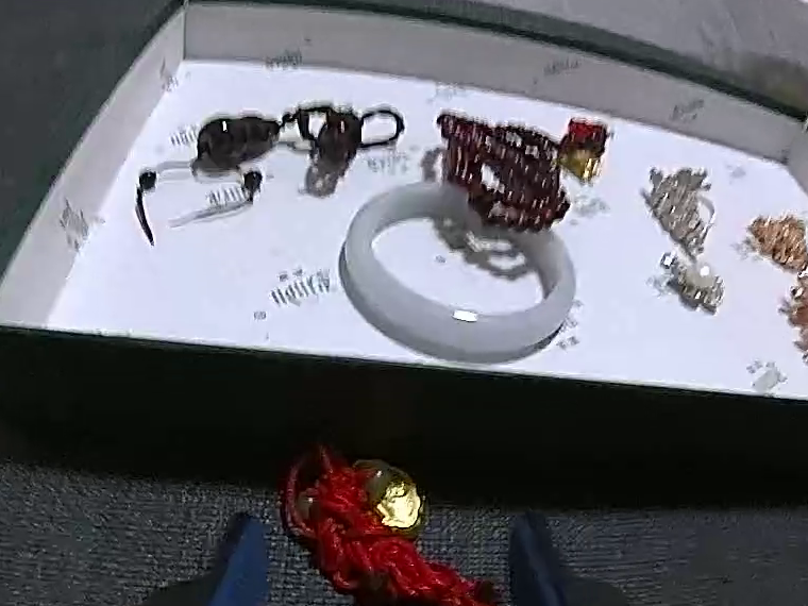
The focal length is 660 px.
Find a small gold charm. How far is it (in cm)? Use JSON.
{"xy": [391, 490], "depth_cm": 13.8}
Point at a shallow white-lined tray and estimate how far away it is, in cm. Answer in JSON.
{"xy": [250, 279], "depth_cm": 17.8}
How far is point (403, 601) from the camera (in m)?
0.127
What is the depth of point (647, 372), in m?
0.180
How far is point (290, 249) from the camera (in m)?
0.188
